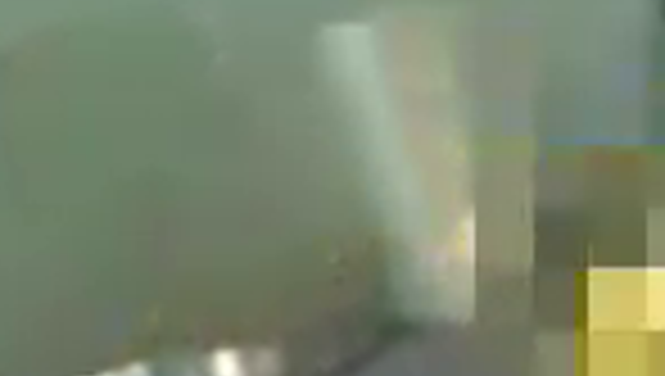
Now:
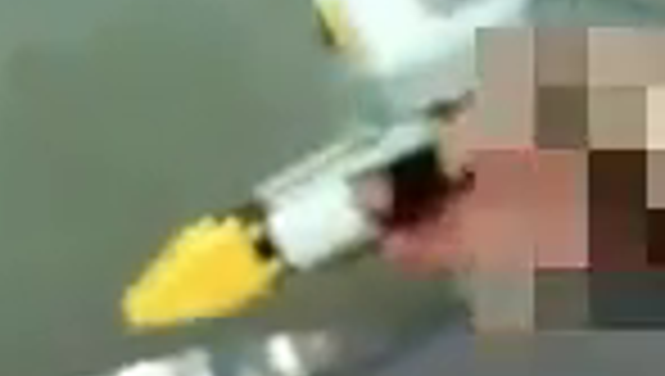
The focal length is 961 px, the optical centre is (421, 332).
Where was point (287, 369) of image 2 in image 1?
out of view
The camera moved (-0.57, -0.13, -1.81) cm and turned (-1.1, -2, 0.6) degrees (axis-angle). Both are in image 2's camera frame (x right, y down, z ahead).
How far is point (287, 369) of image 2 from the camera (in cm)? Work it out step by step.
In image 1: out of view, so can't triangulate
Depth ~ 43.7 cm
